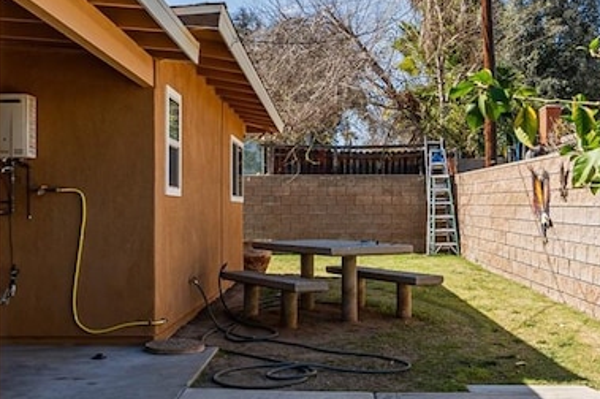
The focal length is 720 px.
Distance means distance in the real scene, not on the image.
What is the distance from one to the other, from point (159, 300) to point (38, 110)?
6.16 ft

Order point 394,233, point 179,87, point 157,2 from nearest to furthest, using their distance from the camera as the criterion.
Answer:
1. point 157,2
2. point 179,87
3. point 394,233

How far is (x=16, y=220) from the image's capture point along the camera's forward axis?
6074 millimetres

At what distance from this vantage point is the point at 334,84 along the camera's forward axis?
19.8 metres

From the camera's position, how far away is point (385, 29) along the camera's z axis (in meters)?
20.2

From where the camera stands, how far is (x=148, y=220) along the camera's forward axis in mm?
6064

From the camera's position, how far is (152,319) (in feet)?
19.9

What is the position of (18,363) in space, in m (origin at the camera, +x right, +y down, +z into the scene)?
(-2.06, 1.20, 5.34)

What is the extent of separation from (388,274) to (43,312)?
11.5 feet

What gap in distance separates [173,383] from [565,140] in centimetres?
700

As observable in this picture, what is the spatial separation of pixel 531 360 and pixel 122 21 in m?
4.04

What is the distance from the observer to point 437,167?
51.3ft

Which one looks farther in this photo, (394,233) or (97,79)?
(394,233)

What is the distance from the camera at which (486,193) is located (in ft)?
41.0

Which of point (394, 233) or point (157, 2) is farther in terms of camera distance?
point (394, 233)

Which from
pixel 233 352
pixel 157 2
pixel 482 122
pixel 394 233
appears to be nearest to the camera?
pixel 482 122

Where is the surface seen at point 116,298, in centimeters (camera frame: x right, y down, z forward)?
(-153, 83, 605)

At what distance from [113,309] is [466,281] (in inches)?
246

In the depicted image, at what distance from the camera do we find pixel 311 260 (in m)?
8.79

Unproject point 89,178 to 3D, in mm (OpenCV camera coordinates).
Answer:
(-1762, -179, 6102)

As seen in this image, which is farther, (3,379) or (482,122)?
(3,379)

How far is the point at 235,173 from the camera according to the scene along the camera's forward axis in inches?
427

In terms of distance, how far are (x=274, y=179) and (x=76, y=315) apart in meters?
9.74
